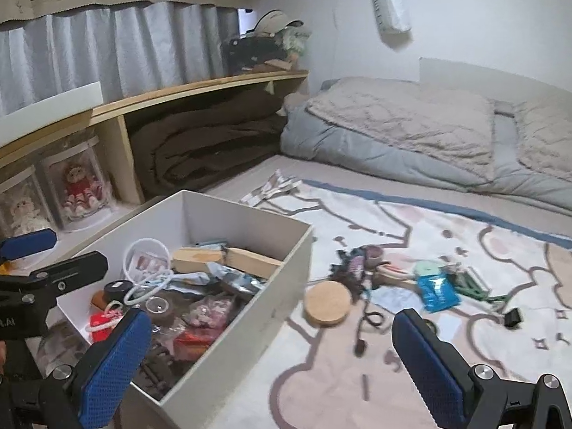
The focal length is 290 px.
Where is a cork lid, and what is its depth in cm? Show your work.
Pixel: (327, 302)
Opposite edges: (303, 307), (351, 299)
Apparent size = sqrt((351 - 303)**2 + (307 - 299)**2) = 49 px
Physical size ~ 7.0 cm
Distance = focal length * physical size / apparent size = 290 * 7.0 / 49 = 41.4 cm
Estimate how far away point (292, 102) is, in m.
1.032
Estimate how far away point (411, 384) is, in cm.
27.6
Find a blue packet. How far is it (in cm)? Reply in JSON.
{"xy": [438, 291], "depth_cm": 38.1}
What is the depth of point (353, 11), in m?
1.003
